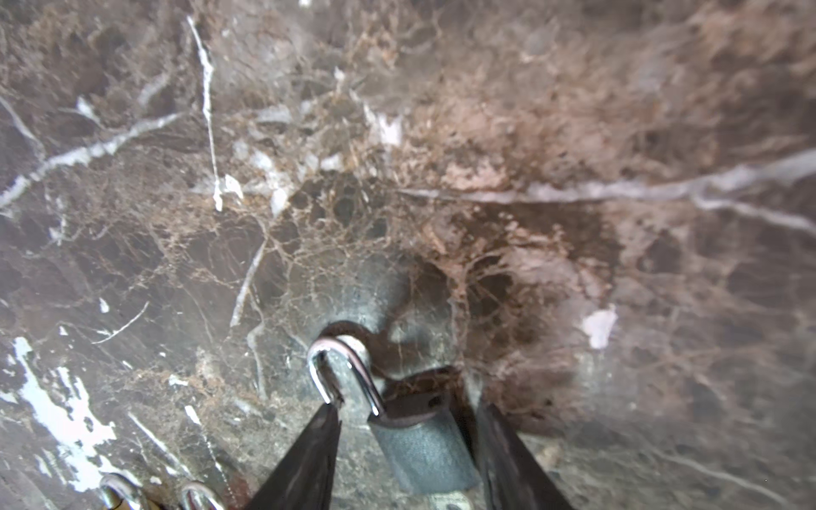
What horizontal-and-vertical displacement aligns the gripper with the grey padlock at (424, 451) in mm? In its own frame, the gripper should go toward the grey padlock at (424, 451) by 7 millimetres right and 10 millimetres down.
